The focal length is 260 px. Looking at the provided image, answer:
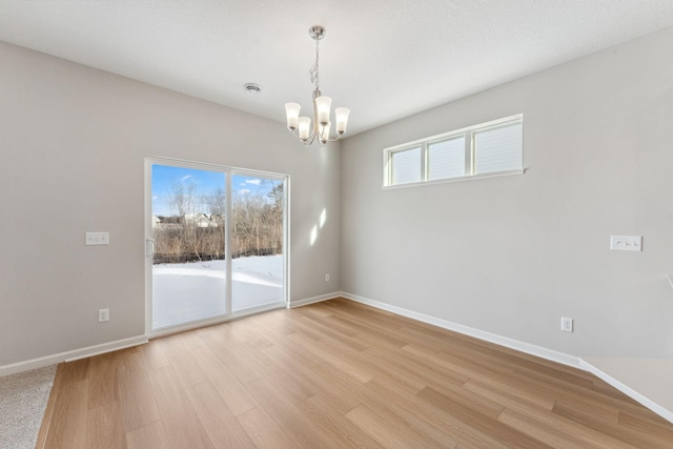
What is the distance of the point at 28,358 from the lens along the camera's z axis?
7.77 ft

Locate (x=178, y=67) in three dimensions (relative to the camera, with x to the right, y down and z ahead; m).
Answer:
(-1.59, -1.58, 2.63)

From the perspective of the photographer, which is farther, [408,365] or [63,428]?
[408,365]

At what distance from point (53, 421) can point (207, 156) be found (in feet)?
8.99

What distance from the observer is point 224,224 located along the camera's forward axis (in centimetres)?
358

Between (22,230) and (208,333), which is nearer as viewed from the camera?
(22,230)

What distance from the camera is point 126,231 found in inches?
112

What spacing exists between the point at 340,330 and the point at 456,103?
127 inches

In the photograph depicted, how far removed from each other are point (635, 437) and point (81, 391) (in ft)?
12.9

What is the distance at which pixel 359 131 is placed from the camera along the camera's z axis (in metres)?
4.48

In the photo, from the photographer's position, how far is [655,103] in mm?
2129

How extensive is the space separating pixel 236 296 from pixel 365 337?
1.90m

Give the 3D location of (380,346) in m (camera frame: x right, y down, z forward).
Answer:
(0.48, 1.34, 2.88)

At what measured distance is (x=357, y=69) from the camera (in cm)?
266

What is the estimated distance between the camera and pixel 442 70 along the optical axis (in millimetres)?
2670

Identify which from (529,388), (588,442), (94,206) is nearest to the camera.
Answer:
(588,442)

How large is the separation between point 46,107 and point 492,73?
4.35 metres

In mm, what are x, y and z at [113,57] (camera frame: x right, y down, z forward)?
(-2106, -1576, 2469)

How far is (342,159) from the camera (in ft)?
15.9

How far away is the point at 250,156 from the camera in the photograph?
3764mm

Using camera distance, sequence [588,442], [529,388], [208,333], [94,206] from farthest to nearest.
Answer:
1. [208,333]
2. [94,206]
3. [529,388]
4. [588,442]

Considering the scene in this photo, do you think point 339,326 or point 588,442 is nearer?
point 588,442

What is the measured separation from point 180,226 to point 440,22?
3.39m
